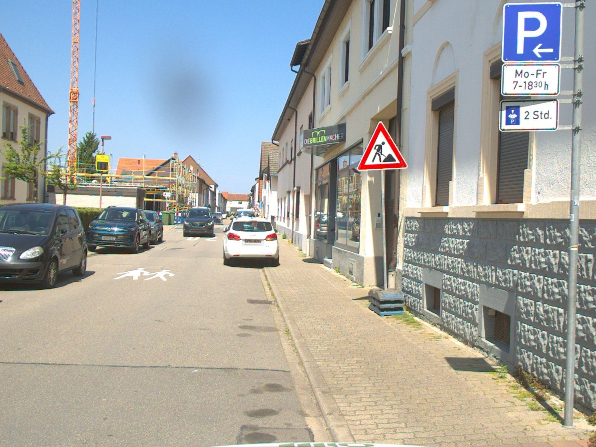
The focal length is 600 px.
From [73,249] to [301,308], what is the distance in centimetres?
585

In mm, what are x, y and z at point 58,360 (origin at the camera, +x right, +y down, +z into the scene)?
(-2465, 1347, 6183)

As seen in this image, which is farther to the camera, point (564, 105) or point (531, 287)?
point (531, 287)

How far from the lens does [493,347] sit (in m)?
6.55

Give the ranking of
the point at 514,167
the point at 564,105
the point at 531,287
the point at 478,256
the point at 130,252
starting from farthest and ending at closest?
the point at 130,252
the point at 478,256
the point at 514,167
the point at 531,287
the point at 564,105

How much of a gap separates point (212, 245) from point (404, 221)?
20082 millimetres

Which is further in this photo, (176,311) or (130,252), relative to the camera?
(130,252)

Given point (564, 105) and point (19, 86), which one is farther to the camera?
point (19, 86)

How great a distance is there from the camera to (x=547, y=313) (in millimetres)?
5419

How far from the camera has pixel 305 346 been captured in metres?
7.28

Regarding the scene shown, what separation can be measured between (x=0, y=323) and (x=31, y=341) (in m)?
1.50

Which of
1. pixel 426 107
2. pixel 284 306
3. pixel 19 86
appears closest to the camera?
pixel 426 107

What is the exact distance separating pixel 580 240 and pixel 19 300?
9.07 metres

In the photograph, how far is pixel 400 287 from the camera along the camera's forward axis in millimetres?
10416

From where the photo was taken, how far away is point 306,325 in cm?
879

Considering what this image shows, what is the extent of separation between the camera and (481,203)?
710 centimetres

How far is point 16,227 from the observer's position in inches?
528

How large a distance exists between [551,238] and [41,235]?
1000cm

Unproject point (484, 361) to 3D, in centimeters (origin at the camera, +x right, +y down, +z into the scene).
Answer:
(199, 140, 644)

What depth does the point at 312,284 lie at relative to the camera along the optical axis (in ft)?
46.0

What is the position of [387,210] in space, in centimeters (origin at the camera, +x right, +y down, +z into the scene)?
(199, -27, 1331)

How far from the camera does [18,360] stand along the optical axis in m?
6.15

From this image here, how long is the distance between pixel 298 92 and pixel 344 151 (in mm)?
12453
